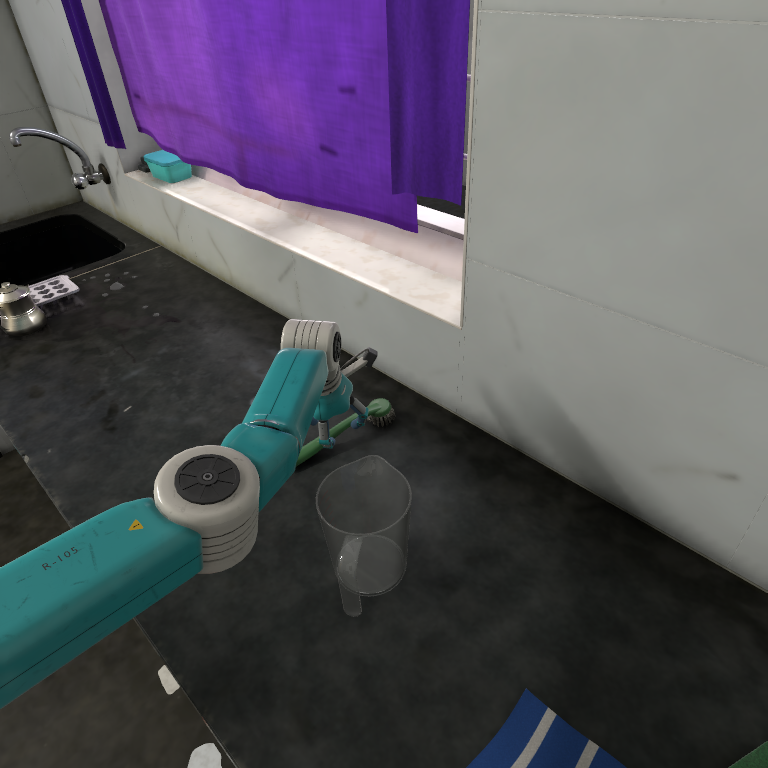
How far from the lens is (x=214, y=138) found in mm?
1316

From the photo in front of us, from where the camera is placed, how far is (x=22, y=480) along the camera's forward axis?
209.7cm

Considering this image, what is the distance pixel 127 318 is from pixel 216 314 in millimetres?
214

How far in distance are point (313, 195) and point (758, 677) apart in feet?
3.332

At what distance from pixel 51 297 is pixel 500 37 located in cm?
126.6

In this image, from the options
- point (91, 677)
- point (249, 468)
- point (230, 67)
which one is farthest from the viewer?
point (91, 677)

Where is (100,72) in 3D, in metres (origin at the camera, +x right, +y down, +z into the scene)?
(-0.707, -0.777, 1.425)

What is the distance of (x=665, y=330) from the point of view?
676mm

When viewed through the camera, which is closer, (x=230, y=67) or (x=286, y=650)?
(x=286, y=650)

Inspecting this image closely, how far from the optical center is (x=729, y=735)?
614 mm

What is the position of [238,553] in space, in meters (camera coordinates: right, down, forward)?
(-0.138, 0.161, 0.543)

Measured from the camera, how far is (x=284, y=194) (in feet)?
3.896

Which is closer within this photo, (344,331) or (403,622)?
(403,622)

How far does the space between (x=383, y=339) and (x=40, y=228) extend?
4.803 ft

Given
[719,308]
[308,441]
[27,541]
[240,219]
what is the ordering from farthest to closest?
[27,541] > [240,219] > [308,441] > [719,308]

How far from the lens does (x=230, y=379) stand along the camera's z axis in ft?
3.796

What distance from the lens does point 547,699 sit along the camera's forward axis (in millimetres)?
651

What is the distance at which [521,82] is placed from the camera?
26.03 inches

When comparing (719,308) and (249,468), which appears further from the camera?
(719,308)

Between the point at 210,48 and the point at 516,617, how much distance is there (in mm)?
1186

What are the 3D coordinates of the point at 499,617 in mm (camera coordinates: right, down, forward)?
(148, 299, 731)

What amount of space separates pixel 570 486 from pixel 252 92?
3.075ft

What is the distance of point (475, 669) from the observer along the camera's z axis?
0.681m
